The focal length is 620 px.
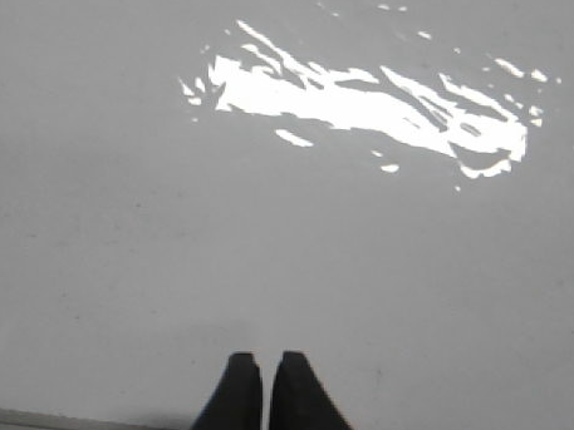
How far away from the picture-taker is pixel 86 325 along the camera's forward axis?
0.157m

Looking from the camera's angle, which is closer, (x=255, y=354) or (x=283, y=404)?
(x=283, y=404)

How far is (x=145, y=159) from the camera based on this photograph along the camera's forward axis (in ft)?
0.544

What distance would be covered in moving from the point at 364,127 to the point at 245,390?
106 millimetres

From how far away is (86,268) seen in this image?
15.8 cm

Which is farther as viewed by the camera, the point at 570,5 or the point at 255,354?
the point at 570,5

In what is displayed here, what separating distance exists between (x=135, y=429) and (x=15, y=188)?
0.067 m

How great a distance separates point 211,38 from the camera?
17.2 cm

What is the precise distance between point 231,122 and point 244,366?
0.086 meters

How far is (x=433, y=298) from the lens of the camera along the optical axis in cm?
18.3

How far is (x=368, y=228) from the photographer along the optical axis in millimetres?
178

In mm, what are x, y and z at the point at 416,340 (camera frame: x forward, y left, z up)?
(180, -37, -36)

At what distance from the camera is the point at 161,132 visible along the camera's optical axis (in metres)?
0.167

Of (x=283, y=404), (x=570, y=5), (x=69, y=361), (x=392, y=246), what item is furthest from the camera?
(x=570, y=5)

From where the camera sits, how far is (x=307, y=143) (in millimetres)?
177

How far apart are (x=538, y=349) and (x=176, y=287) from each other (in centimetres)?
11.0

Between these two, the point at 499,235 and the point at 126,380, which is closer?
the point at 126,380

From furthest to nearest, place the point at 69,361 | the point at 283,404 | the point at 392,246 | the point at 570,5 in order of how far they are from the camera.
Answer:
1. the point at 570,5
2. the point at 392,246
3. the point at 69,361
4. the point at 283,404

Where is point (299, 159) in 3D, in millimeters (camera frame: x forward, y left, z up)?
(176, -4, 16)

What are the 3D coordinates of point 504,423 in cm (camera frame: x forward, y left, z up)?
(18.1, -6.2, -6.0)

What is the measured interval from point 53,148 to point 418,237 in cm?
10.5

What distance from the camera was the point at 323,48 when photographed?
182mm
